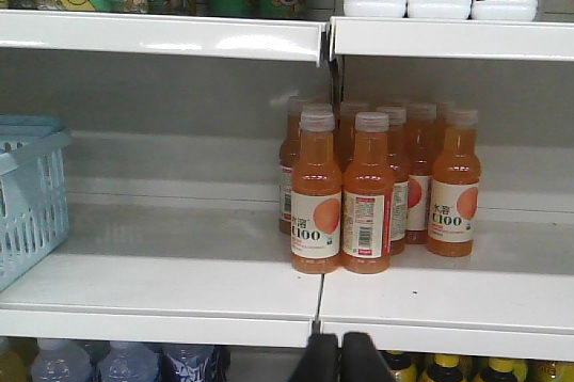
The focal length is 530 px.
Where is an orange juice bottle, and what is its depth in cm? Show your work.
Location: (456, 165)
Edges: (449, 255), (462, 110)
Size in the image = √((462 - 449)² + (255 - 110)²) = 146 px
Physical size ≈ 19.2 cm
Distance = focal length · physical size / size in the image = 530 · 19.2 / 146 = 69.7 cm
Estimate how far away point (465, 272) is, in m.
0.68
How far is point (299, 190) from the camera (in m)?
0.63
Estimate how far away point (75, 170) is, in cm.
86.7
